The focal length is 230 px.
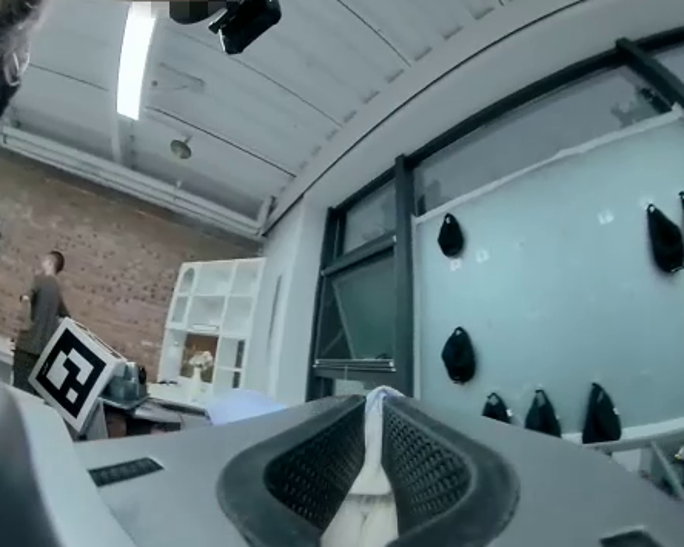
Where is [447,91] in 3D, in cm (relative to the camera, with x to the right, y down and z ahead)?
(60.2, -111.8, 113.3)

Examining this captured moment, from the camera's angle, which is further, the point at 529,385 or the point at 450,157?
the point at 450,157

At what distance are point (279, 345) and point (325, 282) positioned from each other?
2.137 feet

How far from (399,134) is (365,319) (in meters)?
1.352

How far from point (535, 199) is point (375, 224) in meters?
1.224

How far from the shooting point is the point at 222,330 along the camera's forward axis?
5.897 ft

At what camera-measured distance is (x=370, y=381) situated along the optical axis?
126.5 cm

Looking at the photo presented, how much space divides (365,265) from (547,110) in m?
1.569

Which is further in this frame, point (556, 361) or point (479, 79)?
point (479, 79)

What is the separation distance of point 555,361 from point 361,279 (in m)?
1.394

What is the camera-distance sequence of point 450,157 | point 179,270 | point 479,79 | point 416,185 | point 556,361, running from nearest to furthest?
point 556,361 → point 479,79 → point 450,157 → point 416,185 → point 179,270

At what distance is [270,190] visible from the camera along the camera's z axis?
2.648 meters

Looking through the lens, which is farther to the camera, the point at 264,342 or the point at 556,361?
the point at 264,342

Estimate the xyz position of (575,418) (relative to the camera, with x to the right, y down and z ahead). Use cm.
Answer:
(81.0, 51.7, 50.0)

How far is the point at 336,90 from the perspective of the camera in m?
1.513

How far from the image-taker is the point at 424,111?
1.295 meters

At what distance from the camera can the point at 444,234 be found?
120.8 cm

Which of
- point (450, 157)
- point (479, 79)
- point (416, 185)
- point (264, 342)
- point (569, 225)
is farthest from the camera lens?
point (264, 342)

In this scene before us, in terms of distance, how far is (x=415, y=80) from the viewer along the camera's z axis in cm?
123.0

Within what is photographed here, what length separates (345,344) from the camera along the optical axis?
1.951 metres

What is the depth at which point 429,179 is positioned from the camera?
1.496 m

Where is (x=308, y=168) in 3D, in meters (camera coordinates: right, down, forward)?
(-0.335, -1.015, 2.194)

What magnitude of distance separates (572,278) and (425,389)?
845 millimetres
